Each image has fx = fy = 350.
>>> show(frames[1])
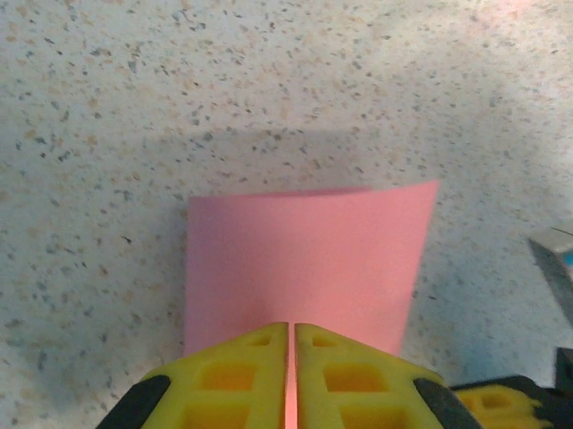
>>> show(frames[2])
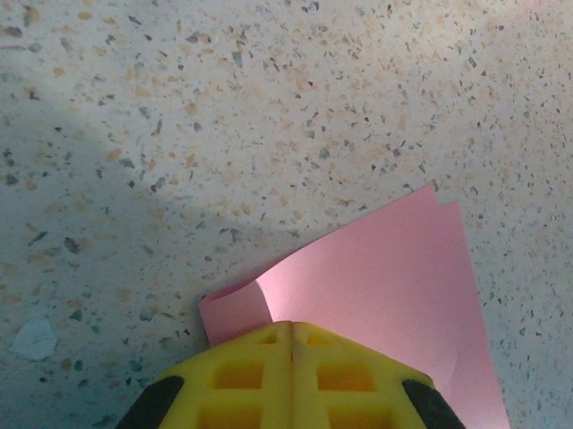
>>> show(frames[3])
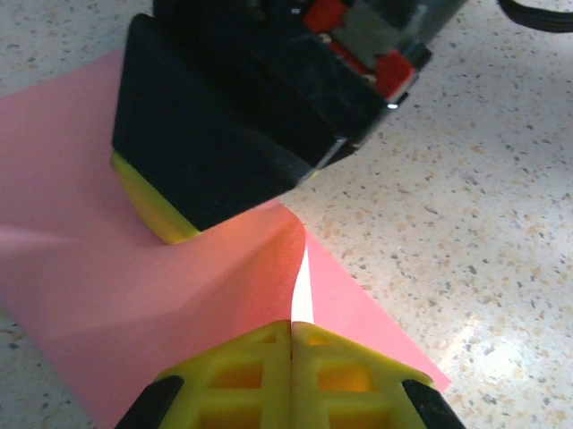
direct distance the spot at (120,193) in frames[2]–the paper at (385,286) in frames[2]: 82 millimetres
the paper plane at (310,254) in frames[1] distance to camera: 139 millimetres
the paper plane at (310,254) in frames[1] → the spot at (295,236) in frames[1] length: 10 millimetres
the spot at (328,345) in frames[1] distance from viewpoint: 77 millimetres
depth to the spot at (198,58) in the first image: 136 millimetres
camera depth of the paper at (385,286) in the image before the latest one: 112 millimetres
